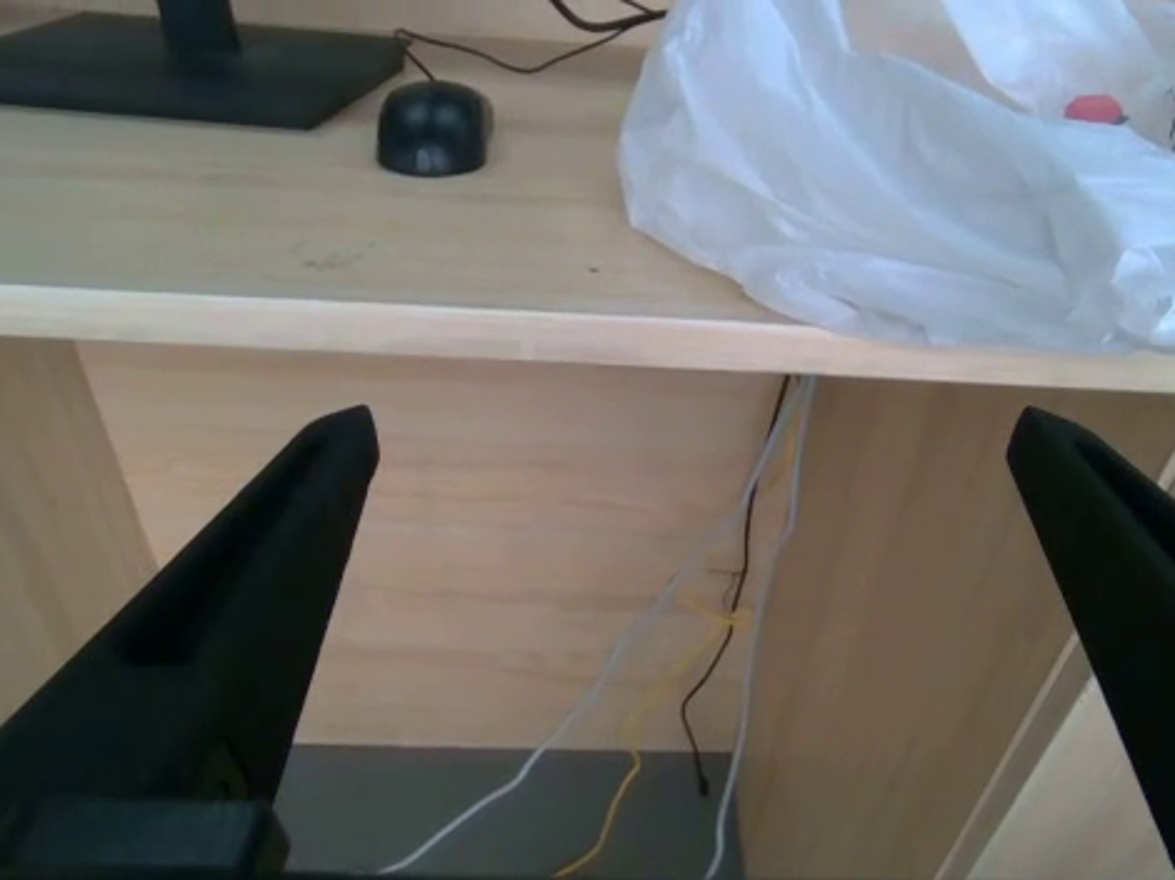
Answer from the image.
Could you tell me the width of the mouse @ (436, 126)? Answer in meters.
0.051m

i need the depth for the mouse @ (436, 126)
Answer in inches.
14.5in

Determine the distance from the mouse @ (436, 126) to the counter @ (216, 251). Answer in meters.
0.125m

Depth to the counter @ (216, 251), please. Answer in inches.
11.4in

